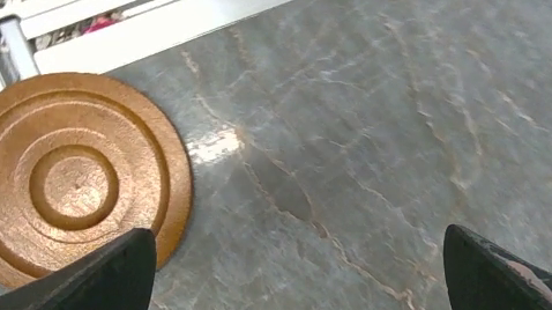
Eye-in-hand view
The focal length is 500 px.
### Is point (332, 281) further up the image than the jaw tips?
Nope.

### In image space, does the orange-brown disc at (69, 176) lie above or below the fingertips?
Above.

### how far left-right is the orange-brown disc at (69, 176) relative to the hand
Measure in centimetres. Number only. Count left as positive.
10.8

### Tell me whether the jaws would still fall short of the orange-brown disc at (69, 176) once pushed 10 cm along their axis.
Nope.

